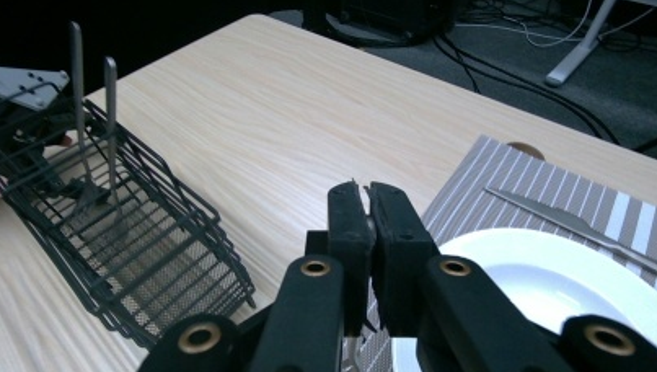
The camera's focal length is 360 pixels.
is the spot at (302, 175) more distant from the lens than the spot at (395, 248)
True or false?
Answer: true
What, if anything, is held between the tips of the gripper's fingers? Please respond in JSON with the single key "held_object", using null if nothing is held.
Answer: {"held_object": null}
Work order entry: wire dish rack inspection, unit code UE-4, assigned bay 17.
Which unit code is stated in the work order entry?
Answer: The unit code stated in the work order entry is UE-4.
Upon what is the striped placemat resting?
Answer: The striped placemat is resting on the light wooden table.
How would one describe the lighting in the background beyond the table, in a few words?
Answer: Dim and shadowy
